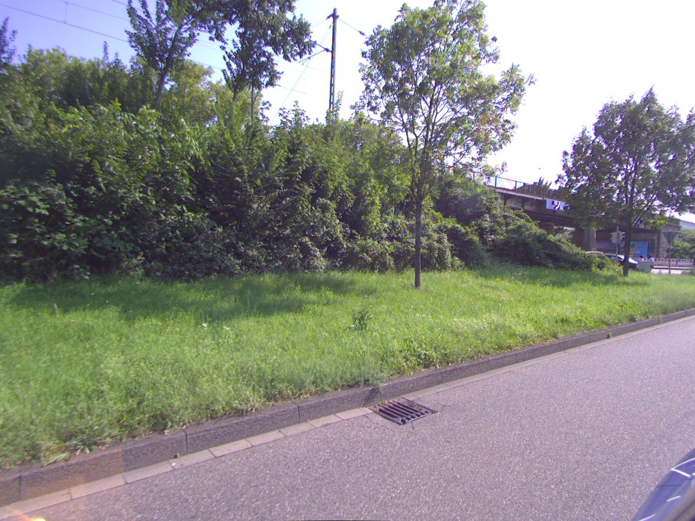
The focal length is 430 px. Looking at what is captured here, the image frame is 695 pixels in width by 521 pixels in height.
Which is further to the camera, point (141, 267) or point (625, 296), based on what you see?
point (625, 296)

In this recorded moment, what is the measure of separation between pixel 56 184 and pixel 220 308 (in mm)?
4284

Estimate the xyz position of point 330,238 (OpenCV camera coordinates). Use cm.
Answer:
(-53, -66, 1316)

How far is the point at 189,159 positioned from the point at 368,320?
7.14m

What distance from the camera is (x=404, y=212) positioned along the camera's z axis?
1860 centimetres

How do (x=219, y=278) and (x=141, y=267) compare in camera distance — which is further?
(x=219, y=278)

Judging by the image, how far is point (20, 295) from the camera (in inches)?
266

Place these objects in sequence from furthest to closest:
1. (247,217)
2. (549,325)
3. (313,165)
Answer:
1. (313,165)
2. (247,217)
3. (549,325)

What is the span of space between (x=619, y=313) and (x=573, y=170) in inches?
582

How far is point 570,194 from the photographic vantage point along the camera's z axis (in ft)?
74.6

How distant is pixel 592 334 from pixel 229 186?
9055 mm

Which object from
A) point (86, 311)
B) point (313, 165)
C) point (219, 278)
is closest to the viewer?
point (86, 311)

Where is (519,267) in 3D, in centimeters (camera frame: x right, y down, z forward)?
(670, 27, 1694)

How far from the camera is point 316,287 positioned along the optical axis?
10078 mm

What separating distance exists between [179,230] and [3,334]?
5.02 meters

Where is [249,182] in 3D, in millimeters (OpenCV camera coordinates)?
(-2687, -2042, 11658)

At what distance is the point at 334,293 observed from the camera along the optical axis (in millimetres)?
9529

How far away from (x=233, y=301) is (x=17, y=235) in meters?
4.25

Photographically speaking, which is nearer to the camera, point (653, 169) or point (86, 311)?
point (86, 311)

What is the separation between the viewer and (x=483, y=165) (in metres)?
11.8

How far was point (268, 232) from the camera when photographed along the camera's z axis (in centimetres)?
1132

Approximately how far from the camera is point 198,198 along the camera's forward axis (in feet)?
35.4

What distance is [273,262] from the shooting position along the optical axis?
451 inches
